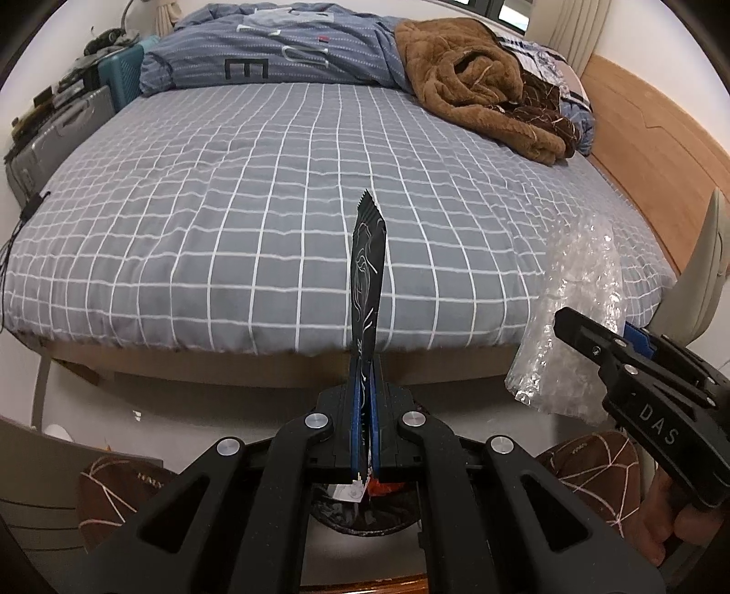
front-most of point x=553, y=103, point x=509, y=314: point x=509, y=314
grey checked sheet position in the image: x=274, y=206
measured depth of the brown blanket: 0.636 m
